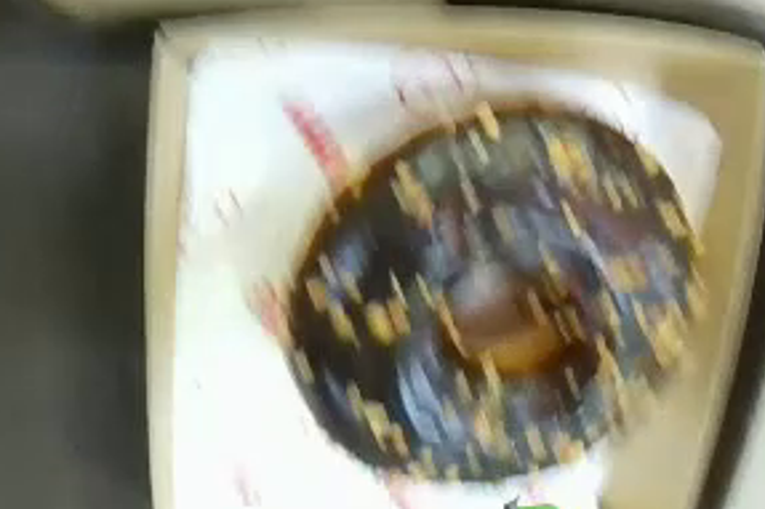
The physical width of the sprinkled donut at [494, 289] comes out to 9.0 cm.
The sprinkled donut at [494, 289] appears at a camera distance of 19.3 cm.
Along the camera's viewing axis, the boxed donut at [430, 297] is 19.3 cm out.
